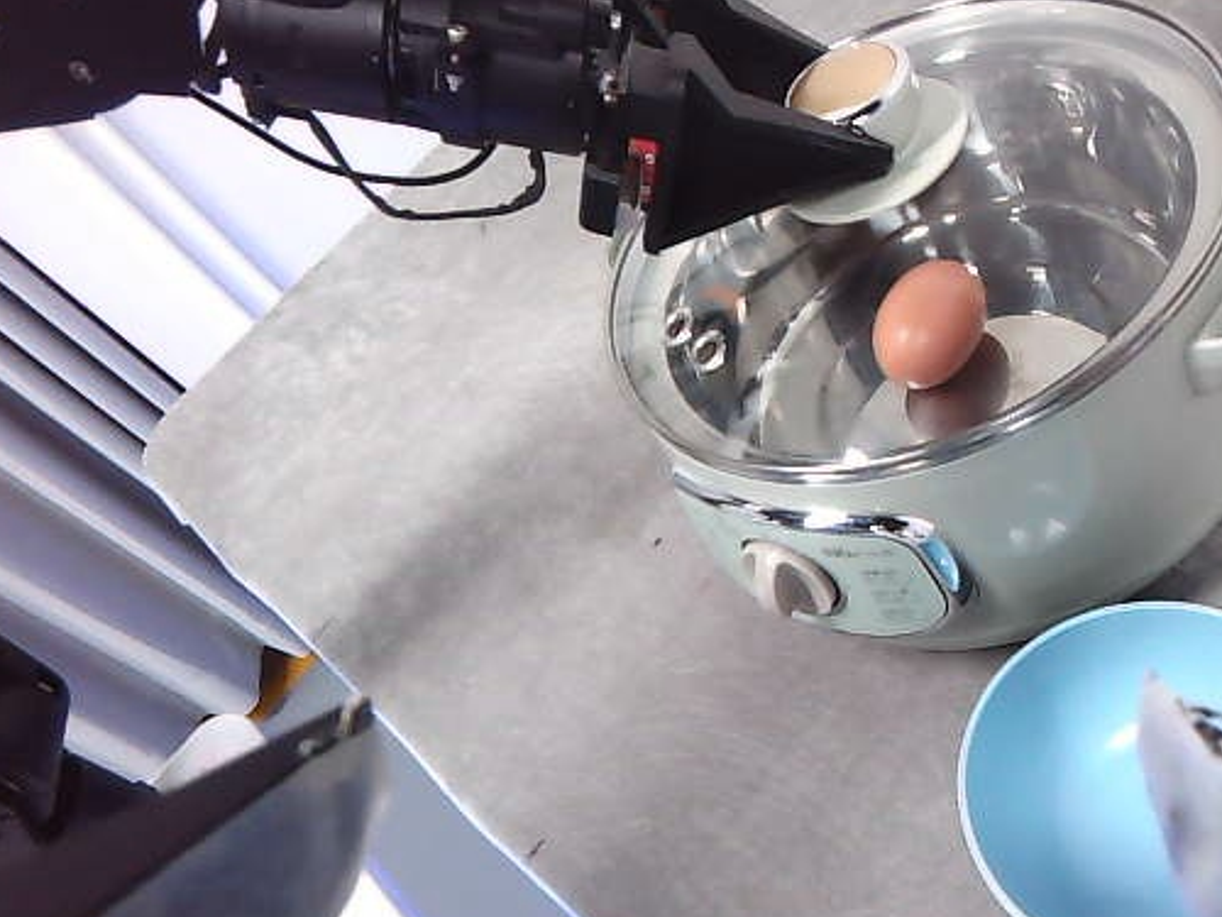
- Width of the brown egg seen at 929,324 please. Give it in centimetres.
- 5.2 centimeters.
